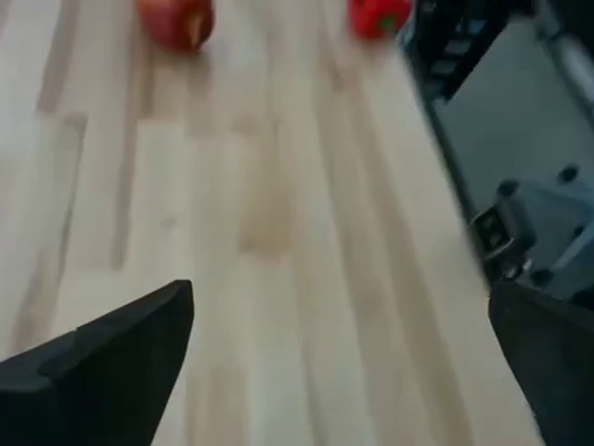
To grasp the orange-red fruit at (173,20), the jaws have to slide left.
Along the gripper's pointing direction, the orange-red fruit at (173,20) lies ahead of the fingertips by 34.1 cm.
